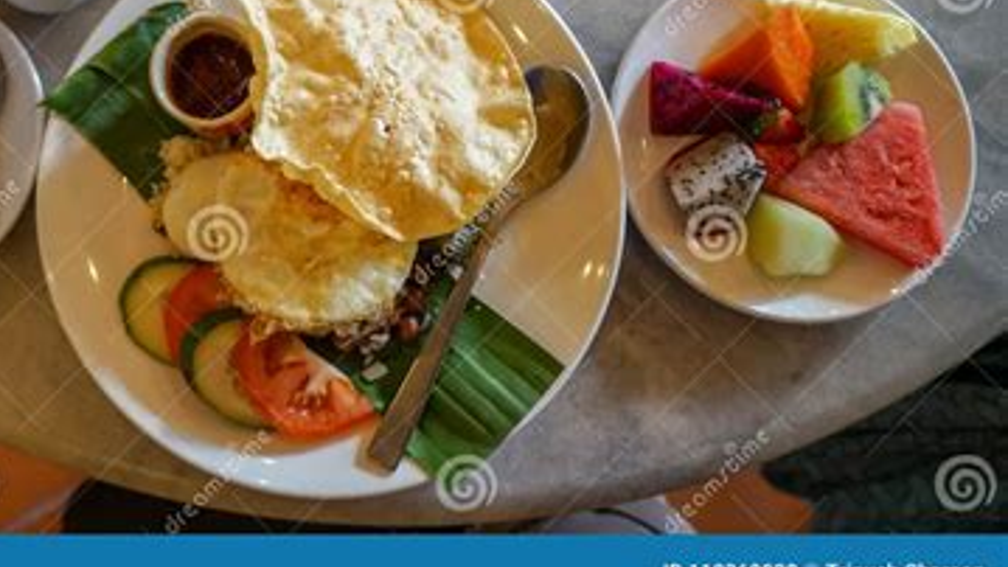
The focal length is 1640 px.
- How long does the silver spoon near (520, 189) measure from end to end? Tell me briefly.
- 20 centimetres or so.
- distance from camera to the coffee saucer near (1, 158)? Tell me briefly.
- Estimated at 77 centimetres.
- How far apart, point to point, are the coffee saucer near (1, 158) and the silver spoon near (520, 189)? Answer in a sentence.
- It comes to 24 centimetres.
